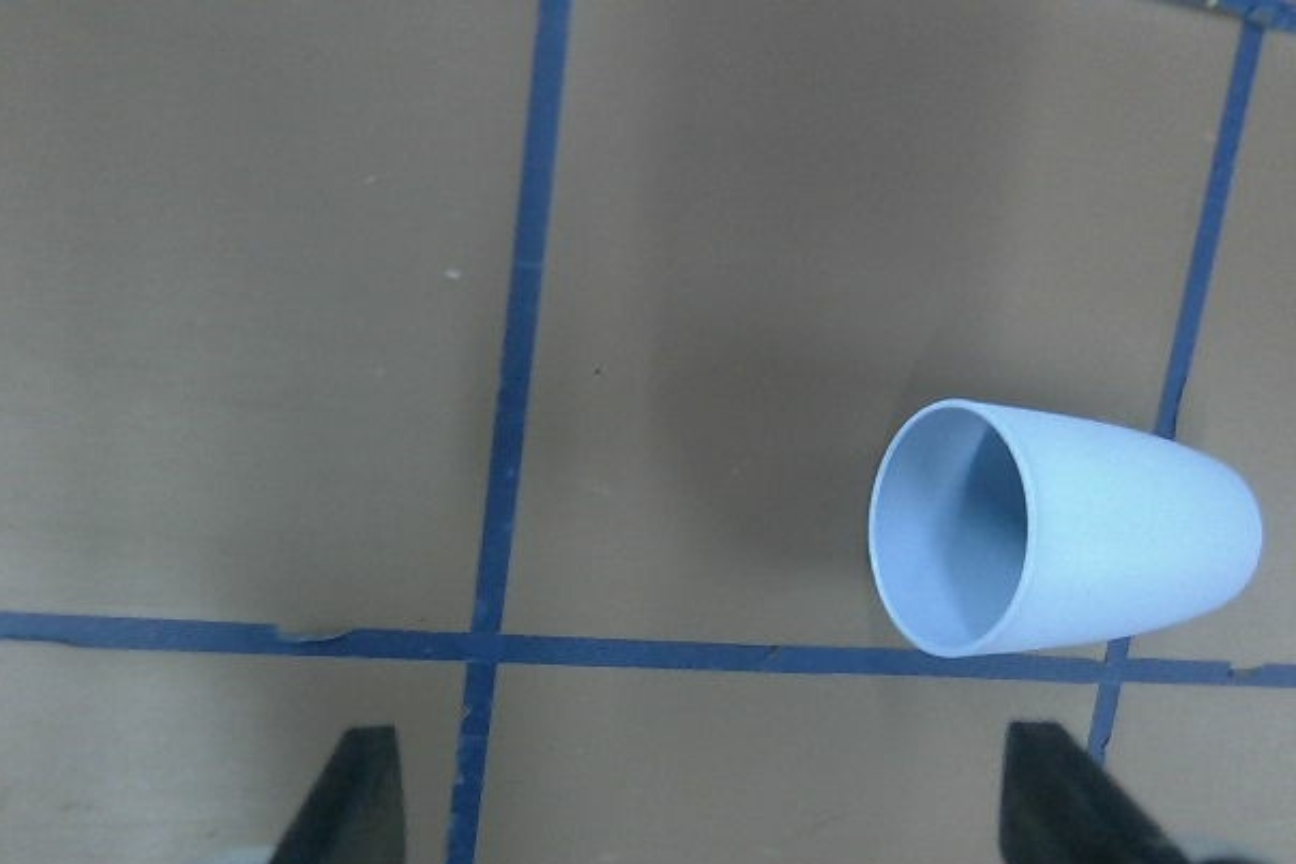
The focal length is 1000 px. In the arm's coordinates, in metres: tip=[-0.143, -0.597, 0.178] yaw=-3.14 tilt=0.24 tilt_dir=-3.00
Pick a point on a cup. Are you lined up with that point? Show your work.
Cup: at (1127, 524)
Spot straight below the gripper: (551, 543)
Offset right in the image ≈ 0.157 m
Offset up in the image ≈ 0.010 m
Image right, in the arm's axes = (cos(yaw), sin(yaw)) = (cos(-3.14), sin(-3.14)) = (-1.000, -0.002)
Image up, in the arm's axes = (-sin(yaw), cos(yaw)) = (0.002, -1.000)
Move = offset right × image right + offset up × image up = 0.157 × (-1.000, -0.002) + 0.010 × (0.002, -1.000) = (-0.157, -0.010) m
Target = tip + move = (-0.143, -0.597) + (-0.157, -0.010) = (-0.300, -0.607) m
Length of the move = √((-0.157)² + (-0.010)²) = 0.157 m
Lined up (within 0.02 m)? 0.157 ≥ 0.02, so no
